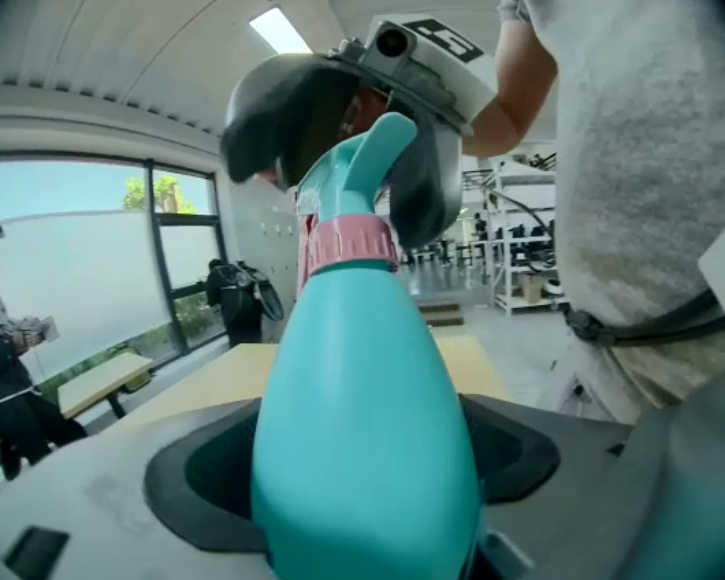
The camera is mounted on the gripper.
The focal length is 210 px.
the surface at <256, 211> z distance from camera = 2.23m.
the surface at <190, 353> distance to camera = 1.87m.
camera range to the surface at <460, 327> = 2.39m.
measured distance the surface at <175, 371> to the surface at <499, 181> = 4.15m.
point-to-point distance the surface at <189, 302>–the surface at <475, 308> = 3.85m.
